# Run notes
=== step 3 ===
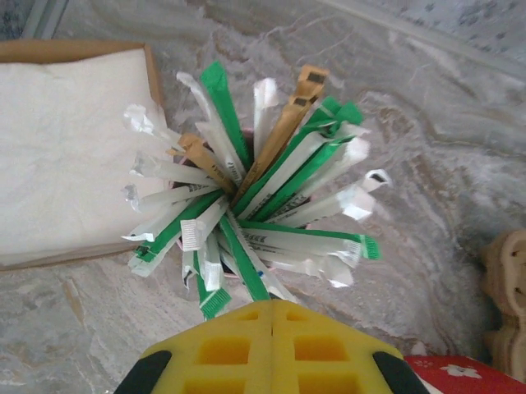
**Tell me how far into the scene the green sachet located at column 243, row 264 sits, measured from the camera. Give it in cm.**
16.9

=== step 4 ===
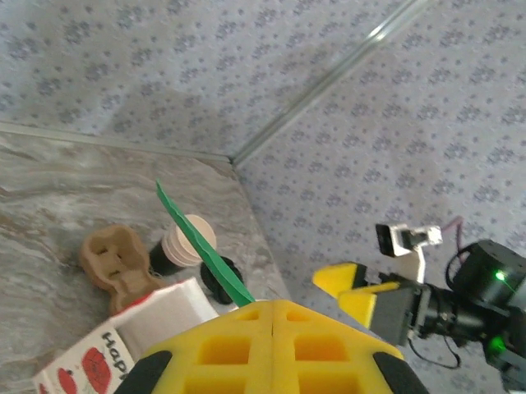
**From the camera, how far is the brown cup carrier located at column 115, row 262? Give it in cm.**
58.5

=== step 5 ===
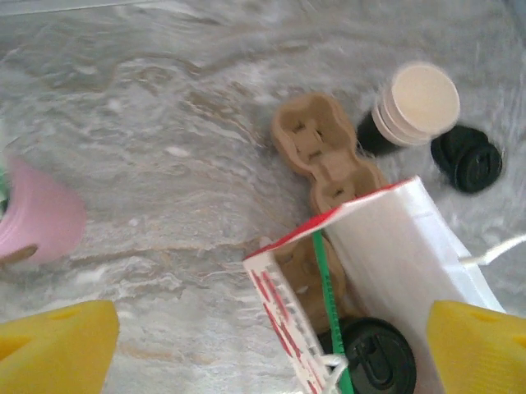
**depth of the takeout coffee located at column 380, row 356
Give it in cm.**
30.5

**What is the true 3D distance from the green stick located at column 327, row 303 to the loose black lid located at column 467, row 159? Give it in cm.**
32.3

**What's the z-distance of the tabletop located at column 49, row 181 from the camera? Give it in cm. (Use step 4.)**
60.0

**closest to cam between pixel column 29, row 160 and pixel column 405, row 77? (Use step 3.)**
pixel column 29, row 160

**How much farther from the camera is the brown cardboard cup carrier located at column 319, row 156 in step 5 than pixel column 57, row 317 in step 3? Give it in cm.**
10.6

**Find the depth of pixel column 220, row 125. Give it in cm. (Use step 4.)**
93.4

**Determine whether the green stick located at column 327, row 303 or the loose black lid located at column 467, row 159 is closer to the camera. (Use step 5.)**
green stick

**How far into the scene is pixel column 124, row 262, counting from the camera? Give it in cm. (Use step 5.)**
41.3

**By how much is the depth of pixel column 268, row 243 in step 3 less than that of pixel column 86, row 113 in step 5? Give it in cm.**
21.6

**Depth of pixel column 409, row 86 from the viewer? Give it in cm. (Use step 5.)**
37.1

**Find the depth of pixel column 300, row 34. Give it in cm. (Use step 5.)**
53.4

